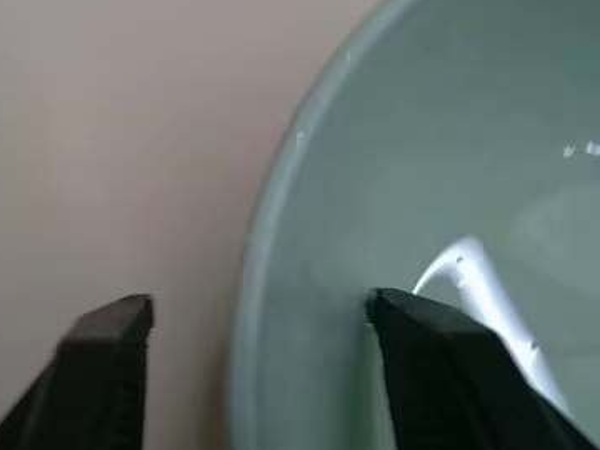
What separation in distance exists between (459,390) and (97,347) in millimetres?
39

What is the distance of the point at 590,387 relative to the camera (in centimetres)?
11.6

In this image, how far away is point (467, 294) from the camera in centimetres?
11.6

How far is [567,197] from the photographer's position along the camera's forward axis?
0.121 meters

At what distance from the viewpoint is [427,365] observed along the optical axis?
0.076m

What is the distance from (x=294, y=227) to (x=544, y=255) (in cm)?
5.8

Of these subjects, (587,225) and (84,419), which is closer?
(84,419)

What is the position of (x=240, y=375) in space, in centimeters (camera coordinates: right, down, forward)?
(-0.7, 1.7, 7.3)

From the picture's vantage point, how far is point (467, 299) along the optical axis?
0.381 feet

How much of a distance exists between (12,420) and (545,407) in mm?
55

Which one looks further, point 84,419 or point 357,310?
point 357,310

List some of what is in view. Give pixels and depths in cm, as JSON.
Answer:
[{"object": "bowl", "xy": [542, 277], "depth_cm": 11.9}]

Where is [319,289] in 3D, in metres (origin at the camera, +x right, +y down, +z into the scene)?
(0.002, 0.009, 0.089)

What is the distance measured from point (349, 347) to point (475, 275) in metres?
0.033

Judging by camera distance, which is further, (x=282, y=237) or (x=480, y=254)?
(x=480, y=254)

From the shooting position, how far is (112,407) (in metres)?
0.067

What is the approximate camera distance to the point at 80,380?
67mm

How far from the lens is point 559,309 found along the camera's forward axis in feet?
0.390
